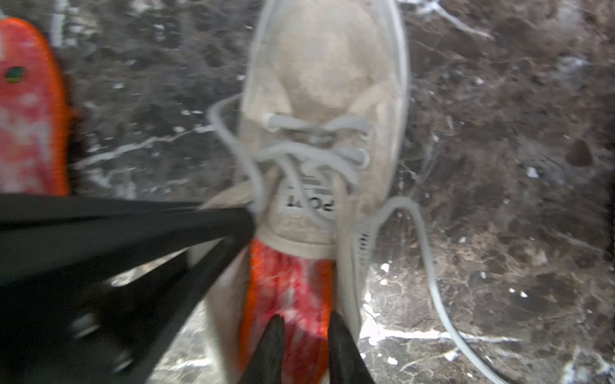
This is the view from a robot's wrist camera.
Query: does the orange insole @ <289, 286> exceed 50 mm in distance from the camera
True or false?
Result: True
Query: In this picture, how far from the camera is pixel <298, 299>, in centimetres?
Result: Somewhere near 11.7 cm.
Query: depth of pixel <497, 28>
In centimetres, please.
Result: Estimated at 14.5 cm.
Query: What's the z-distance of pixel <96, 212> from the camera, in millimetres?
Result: It's 72 mm away.
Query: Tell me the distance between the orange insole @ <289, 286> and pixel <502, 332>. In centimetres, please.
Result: Roughly 16.0 cm in a straight line.
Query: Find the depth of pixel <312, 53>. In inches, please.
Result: That's 4.5 in.
